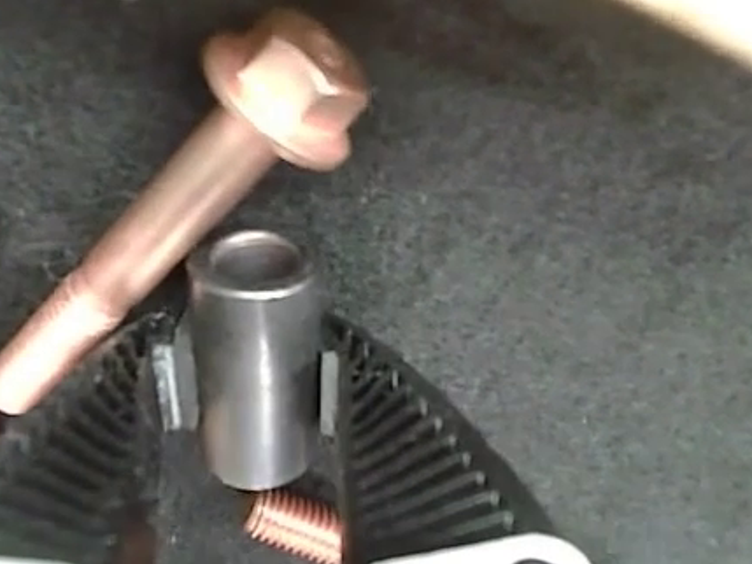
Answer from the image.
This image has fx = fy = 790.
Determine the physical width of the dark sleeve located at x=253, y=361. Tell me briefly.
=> Around 1.8 centimeters across.
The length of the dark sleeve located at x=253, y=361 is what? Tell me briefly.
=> close to 4.0 centimeters
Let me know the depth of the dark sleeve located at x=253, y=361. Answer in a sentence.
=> I'd say 11.4 centimeters.
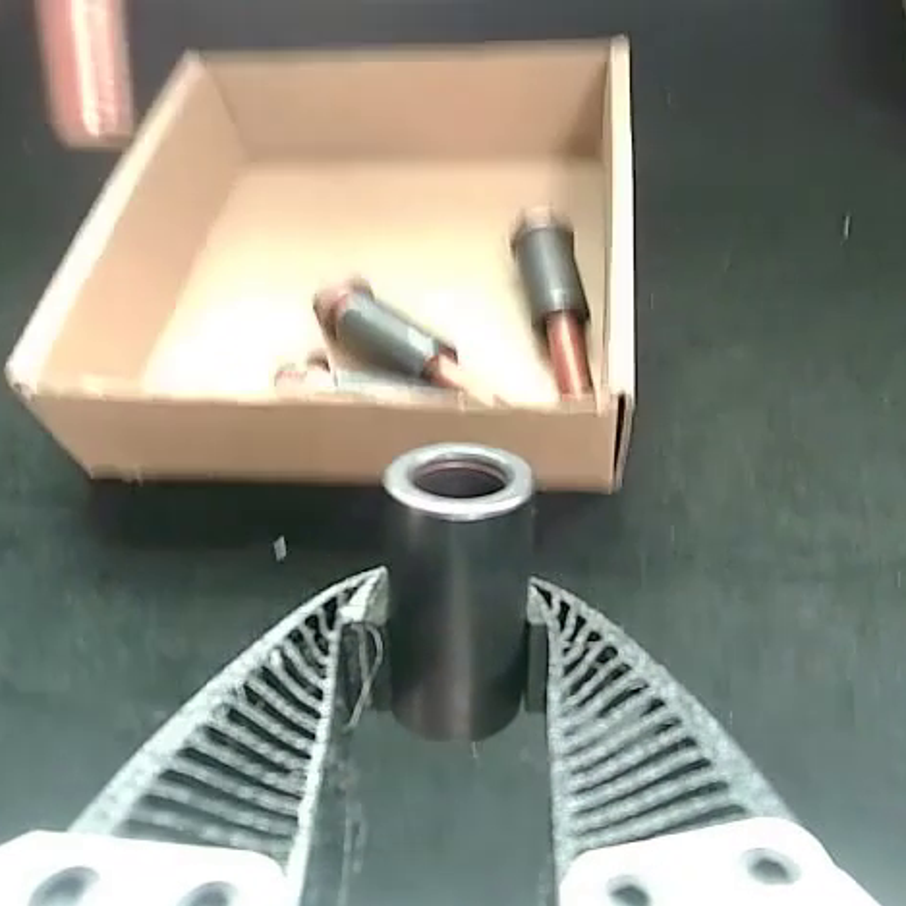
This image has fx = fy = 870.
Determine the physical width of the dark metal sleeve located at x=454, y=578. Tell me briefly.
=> Around 1.8 centimeters across.
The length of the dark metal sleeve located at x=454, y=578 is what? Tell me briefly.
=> close to 4.1 centimeters
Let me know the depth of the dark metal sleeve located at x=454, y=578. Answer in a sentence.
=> I'd say 11.0 centimeters.
